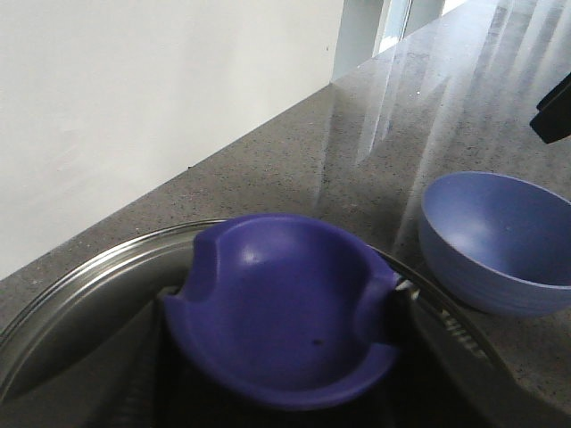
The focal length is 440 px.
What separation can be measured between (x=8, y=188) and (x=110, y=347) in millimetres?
295

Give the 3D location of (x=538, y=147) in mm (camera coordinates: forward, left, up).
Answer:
(617, -350, 68)

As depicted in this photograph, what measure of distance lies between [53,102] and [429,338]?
326 mm

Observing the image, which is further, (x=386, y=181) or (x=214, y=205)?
(x=386, y=181)

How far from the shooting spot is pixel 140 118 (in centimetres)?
40.6

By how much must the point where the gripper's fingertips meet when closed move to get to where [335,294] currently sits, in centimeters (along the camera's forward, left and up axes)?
(0.1, -1.4, 0.7)

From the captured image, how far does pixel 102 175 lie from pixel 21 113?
94 millimetres

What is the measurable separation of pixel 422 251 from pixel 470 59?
66.8cm

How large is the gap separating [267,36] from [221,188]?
20.3 centimetres

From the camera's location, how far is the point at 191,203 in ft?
1.44

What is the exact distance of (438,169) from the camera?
1.781ft

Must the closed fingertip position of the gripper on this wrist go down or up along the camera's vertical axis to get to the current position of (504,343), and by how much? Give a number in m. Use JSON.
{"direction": "down", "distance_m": 0.080}

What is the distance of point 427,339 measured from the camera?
0.287 ft

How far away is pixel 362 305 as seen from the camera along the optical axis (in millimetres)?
108

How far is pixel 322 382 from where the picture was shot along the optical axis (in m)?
0.09

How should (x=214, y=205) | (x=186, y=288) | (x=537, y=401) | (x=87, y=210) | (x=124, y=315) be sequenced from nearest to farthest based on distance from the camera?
(x=537, y=401), (x=186, y=288), (x=124, y=315), (x=87, y=210), (x=214, y=205)

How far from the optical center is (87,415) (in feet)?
0.20

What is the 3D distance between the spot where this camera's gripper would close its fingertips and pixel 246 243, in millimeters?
24

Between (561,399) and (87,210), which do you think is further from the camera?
(87,210)

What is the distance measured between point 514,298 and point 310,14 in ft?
1.48

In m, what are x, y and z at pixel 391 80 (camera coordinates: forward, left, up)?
(0.772, -0.184, 0.202)

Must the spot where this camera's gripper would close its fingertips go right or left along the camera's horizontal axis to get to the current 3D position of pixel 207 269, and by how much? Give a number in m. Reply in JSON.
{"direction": "left", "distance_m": 0.020}

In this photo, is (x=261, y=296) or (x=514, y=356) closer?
(x=261, y=296)

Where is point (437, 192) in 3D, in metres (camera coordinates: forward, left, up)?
(0.399, -0.137, 0.004)

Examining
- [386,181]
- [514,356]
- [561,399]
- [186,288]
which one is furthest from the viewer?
[386,181]

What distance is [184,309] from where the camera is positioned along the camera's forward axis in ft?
0.32

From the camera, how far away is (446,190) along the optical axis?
404mm
